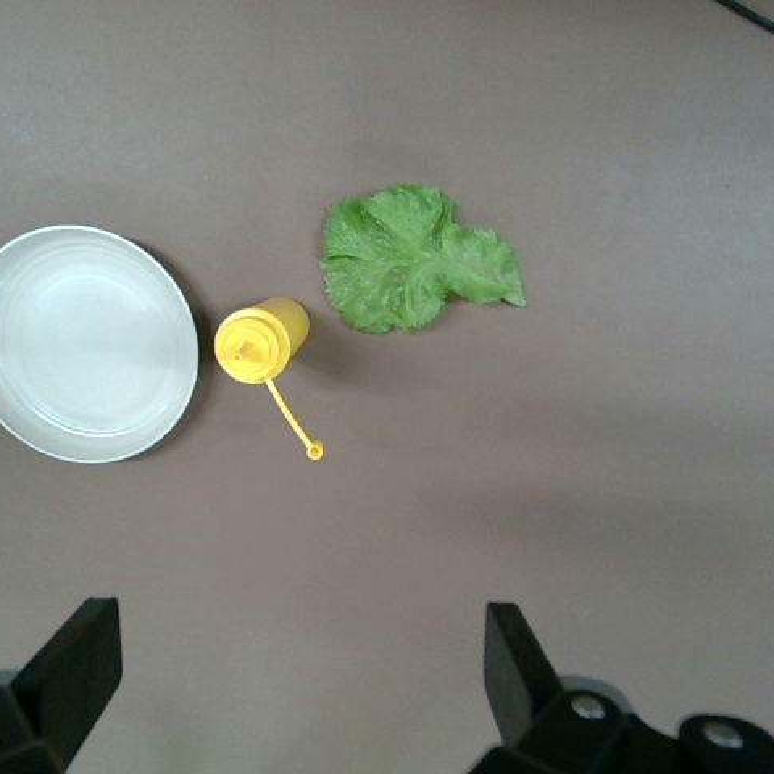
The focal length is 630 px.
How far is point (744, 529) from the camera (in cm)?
55.0
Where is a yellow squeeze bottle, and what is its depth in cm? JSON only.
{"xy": [260, 337], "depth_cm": 37.7}
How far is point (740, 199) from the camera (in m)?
0.489
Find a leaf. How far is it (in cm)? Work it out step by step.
Pixel: (397, 250)
Endpoints: (324, 274), (498, 237)
Span in pixels = √((498 − 324)² + (274 − 237)²) = 178 px
True span ≈ 14.2 cm
Distance from the camera = focal length × true span ÷ span in pixels = 630 × 14.2 ÷ 178 = 50.3 cm
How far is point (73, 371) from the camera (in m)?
0.537
